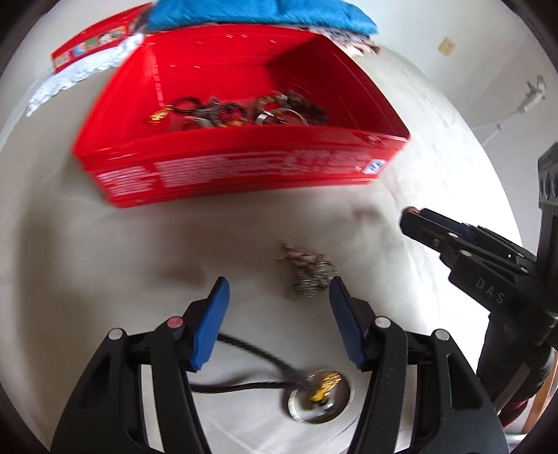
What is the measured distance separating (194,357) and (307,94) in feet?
0.931

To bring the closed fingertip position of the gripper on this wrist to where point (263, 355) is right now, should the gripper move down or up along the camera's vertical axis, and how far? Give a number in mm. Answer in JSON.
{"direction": "down", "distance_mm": 47}

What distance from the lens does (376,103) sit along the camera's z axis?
16.6 cm

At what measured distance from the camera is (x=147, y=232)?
0.137 meters

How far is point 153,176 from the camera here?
11.8cm

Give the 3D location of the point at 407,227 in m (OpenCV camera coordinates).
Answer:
(0.097, -0.002, 0.143)

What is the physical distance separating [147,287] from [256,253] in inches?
3.24

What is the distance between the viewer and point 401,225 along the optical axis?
0.485 ft

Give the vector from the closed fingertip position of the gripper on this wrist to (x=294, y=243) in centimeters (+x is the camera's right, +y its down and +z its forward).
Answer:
(1.1, -2.5, 2.7)

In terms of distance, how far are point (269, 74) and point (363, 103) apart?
0.462 ft

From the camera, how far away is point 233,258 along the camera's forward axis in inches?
5.69

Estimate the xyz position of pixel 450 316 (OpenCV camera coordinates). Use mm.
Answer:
(185, 94, 164)

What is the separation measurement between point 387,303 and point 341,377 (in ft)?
0.233

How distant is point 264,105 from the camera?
202 mm

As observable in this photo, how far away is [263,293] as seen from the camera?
140 millimetres

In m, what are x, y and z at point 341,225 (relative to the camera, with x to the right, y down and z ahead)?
(0.051, -0.004, 0.172)

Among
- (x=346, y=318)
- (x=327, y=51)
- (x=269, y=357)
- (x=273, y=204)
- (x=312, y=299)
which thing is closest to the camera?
(x=346, y=318)

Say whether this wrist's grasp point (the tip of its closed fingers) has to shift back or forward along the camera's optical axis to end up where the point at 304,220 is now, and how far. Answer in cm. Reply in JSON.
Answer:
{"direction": "forward", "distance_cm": 3.6}

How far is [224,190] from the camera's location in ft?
0.508

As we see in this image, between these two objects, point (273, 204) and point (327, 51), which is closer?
point (273, 204)

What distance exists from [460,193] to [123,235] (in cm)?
42.0

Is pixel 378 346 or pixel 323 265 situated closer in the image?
pixel 378 346

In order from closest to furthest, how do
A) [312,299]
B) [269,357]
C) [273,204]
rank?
1. [269,357]
2. [312,299]
3. [273,204]

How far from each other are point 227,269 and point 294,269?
47 mm

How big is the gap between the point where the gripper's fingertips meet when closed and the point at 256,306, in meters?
0.023

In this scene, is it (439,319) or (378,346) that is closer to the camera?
(378,346)

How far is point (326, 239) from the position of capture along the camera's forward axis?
16.4 cm
